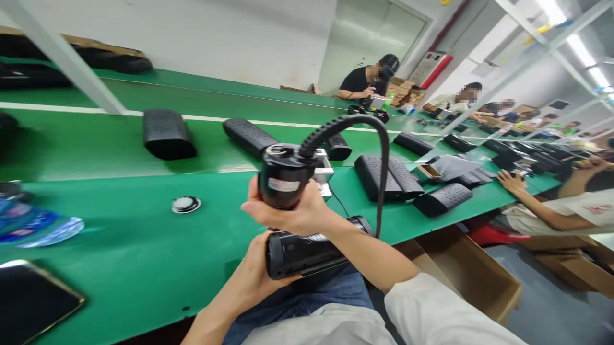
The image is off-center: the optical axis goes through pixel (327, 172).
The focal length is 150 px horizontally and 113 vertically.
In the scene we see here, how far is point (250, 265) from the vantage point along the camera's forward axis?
0.265 meters

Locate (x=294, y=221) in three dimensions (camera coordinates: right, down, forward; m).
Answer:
(-0.033, 0.065, 0.150)

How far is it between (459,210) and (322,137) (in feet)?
2.734

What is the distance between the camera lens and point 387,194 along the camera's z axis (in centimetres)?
51.5

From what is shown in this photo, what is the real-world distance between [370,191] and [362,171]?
105 mm

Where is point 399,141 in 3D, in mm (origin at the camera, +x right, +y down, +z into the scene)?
(476, -273, 994)

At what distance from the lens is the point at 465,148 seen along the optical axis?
130.2cm

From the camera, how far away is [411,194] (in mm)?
561

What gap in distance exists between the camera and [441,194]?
552mm

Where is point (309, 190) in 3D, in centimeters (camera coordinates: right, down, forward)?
(-1.9, 2.7, 16.7)

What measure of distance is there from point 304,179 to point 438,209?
611 millimetres

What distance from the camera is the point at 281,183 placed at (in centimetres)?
10.7

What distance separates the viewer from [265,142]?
0.500 meters

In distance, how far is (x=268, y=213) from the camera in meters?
0.141

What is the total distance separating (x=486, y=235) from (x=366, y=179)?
154.0cm

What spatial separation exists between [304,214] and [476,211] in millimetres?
894

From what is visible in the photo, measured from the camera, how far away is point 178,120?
0.495m

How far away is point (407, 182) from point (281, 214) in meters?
0.516
